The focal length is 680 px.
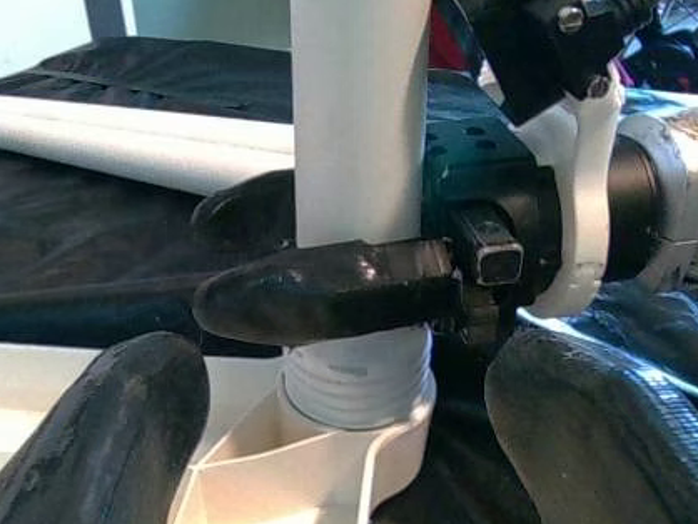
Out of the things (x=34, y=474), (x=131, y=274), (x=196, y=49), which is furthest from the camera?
(x=196, y=49)

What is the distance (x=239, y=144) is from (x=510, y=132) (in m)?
0.246

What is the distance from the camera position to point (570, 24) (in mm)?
164

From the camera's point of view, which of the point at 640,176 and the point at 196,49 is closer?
the point at 640,176

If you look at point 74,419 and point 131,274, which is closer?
point 74,419

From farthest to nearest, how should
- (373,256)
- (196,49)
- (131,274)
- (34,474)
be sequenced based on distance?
(196,49) → (131,274) → (373,256) → (34,474)

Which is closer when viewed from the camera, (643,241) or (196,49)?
(643,241)

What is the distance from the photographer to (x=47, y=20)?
809 mm

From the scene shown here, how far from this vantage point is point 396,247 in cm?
18.6

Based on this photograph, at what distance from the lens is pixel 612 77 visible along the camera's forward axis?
17.3 centimetres

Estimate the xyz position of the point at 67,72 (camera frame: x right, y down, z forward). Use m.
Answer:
(-0.323, -0.218, 0.760)

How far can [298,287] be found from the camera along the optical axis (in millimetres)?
177

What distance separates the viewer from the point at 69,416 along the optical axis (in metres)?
0.069

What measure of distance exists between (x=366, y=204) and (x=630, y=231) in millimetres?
81

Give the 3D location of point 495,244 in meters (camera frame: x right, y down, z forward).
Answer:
(0.037, -0.004, 0.177)

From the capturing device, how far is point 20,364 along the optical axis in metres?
0.255

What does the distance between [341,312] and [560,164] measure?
0.073 metres

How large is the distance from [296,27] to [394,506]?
165 millimetres

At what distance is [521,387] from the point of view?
0.092 metres

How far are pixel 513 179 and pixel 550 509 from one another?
12.0 centimetres

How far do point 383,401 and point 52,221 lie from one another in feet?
0.999

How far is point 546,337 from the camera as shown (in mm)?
94

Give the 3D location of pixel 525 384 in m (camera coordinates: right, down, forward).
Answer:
(0.023, 0.017, 0.091)
